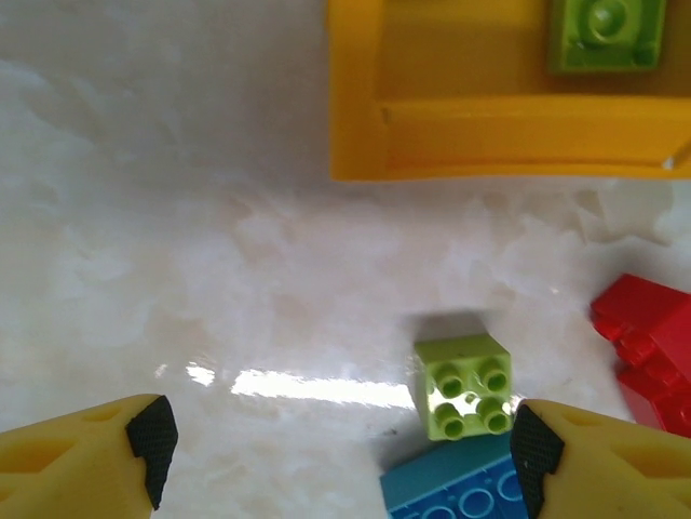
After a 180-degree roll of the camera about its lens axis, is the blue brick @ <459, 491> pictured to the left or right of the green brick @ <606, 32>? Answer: right
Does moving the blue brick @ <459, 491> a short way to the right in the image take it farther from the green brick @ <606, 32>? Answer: no
